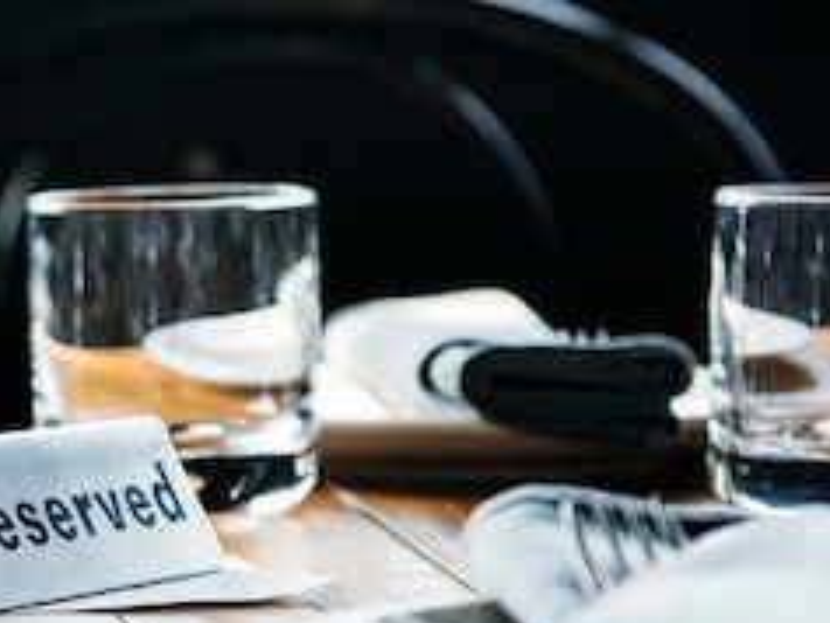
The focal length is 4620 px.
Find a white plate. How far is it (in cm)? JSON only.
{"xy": [485, 446], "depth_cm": 142.9}
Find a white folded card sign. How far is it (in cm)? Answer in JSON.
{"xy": [22, 519], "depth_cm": 119.9}
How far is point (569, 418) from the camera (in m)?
1.403
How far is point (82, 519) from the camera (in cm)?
120.7
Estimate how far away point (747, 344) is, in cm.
124.6
